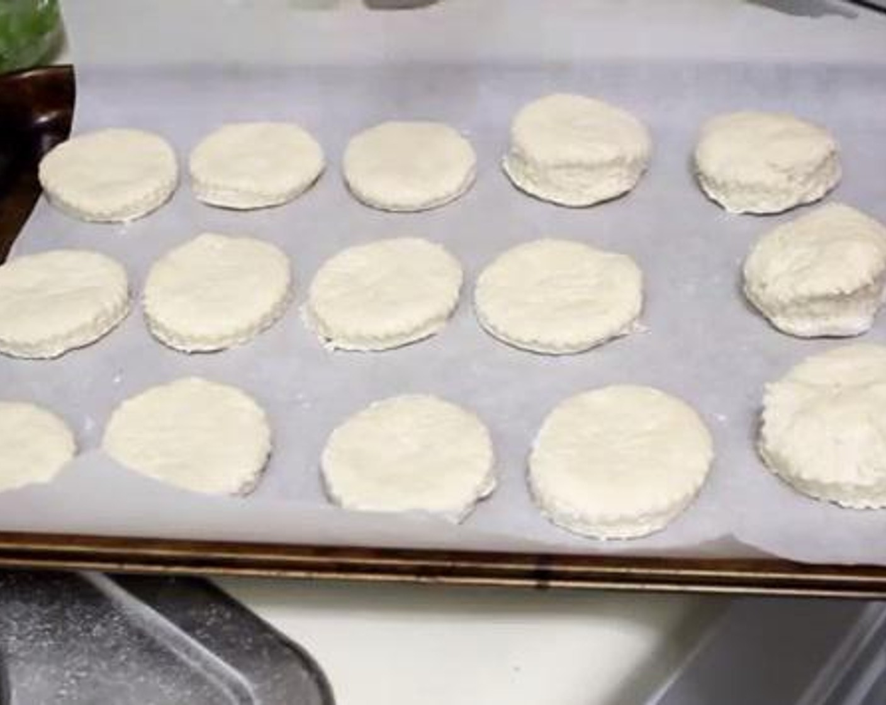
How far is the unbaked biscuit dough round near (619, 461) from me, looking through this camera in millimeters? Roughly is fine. 721 mm
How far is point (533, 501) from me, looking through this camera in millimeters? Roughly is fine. 728 mm
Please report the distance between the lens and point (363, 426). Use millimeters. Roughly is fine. 747 mm
